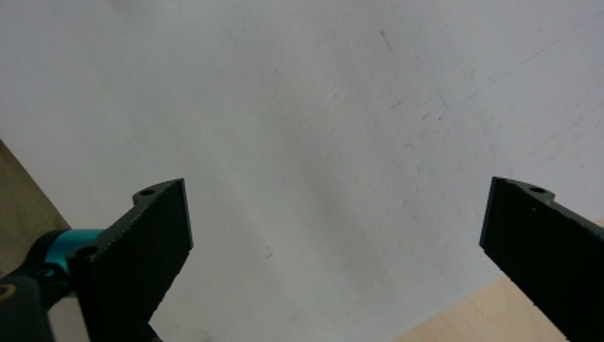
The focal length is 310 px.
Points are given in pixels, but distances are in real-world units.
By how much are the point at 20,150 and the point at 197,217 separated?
0.119 m

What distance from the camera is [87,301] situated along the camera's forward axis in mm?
57

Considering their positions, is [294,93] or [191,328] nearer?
[294,93]

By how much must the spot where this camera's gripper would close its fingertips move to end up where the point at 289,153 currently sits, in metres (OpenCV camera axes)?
(-0.016, -0.018, 0.086)

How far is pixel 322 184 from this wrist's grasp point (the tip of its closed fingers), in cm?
8.9

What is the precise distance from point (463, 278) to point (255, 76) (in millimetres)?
194

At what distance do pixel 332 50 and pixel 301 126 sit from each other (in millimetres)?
50

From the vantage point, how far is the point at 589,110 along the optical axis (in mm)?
198

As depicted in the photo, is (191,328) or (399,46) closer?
(399,46)

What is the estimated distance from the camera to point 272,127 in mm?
196

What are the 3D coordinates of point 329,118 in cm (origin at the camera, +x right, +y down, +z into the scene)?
(1.8, -3.2, 19.6)

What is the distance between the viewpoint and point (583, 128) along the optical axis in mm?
199

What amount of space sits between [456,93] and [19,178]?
28.5 centimetres

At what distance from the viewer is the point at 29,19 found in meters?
0.185

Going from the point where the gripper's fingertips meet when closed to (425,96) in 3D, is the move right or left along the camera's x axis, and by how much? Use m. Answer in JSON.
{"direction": "right", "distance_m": 0.069}

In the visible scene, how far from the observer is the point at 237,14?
0.611ft

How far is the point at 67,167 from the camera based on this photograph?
0.647 ft

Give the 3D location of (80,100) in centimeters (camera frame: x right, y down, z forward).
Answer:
(-13.8, -4.4, 19.2)

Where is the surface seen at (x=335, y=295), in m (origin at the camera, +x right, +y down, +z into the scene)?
(0.023, 0.086, 0.212)

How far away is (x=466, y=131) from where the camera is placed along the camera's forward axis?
198 millimetres

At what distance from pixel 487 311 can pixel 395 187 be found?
0.414 feet

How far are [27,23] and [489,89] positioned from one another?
0.286 metres

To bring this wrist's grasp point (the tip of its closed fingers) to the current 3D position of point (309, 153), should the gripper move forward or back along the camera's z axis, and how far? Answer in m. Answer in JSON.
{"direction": "forward", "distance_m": 0.086}

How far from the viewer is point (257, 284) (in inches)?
8.26
